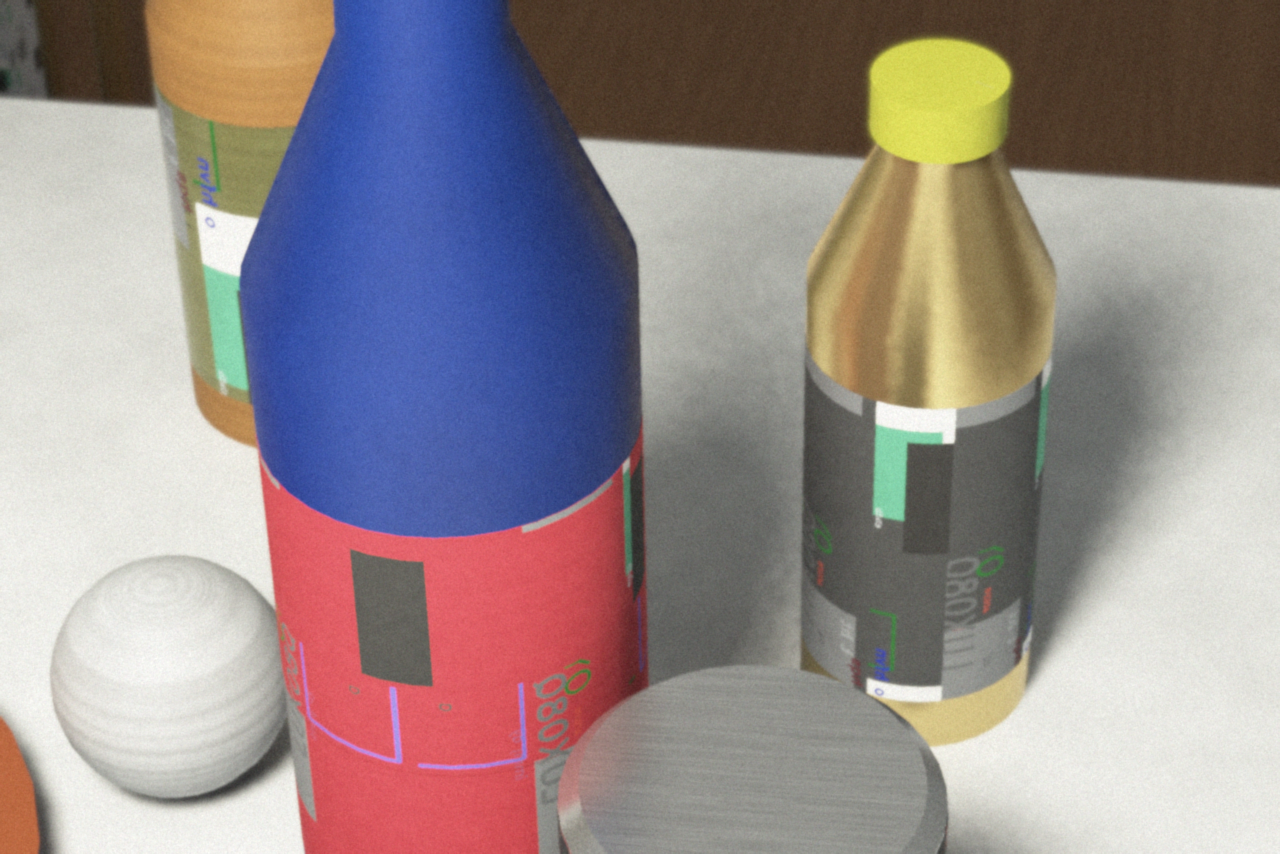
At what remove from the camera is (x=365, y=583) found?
2.016 ft

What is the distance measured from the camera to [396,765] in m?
0.64

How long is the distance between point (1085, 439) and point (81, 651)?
0.936ft

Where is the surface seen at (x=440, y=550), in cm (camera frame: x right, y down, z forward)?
(-3.8, 2.3, 60.5)

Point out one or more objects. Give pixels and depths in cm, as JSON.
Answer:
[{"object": "ball", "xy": [169, 676], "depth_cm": 72.9}]

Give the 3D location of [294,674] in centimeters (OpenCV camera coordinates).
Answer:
(-7.0, 5.0, 65.0)

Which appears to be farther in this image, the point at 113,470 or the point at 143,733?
the point at 113,470

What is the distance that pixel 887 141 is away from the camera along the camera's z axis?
691 millimetres

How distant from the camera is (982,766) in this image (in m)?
0.77

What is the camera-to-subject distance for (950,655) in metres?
0.76

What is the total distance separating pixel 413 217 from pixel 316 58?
23.3 cm

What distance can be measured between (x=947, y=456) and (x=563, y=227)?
0.16 m

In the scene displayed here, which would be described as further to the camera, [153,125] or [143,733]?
[153,125]

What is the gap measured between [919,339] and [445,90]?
6.61 inches

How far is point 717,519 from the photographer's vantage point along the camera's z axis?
84.4 cm

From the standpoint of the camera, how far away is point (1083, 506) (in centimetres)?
84.6

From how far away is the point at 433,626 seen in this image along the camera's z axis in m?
0.62

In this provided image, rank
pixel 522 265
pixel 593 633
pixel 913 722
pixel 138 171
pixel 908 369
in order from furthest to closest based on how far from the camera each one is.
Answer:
pixel 138 171, pixel 913 722, pixel 908 369, pixel 593 633, pixel 522 265
